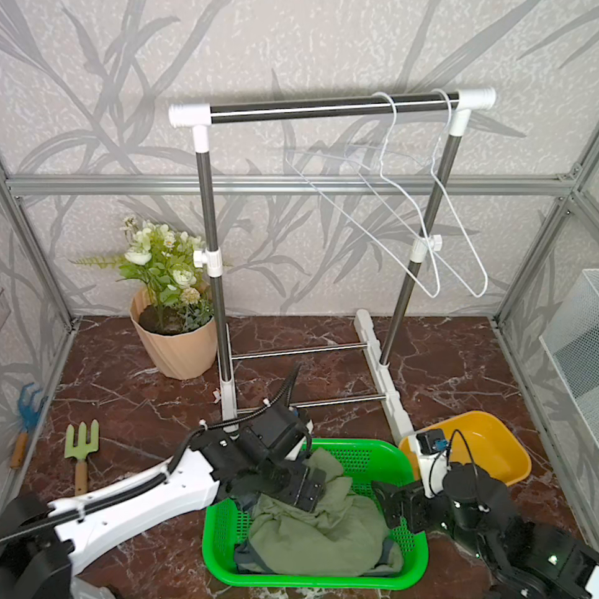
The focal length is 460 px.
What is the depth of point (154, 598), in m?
0.799
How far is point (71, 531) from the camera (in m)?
0.436
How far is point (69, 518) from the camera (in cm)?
44.1
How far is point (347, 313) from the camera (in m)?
1.251
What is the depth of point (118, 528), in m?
0.463
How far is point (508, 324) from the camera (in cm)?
125.0
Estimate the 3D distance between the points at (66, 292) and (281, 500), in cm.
83.7
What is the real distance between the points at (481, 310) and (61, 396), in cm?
112.0
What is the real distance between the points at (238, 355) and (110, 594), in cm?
60.6
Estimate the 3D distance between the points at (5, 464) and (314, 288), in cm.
83.6
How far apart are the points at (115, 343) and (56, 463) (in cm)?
34.4
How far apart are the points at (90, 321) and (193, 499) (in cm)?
84.8
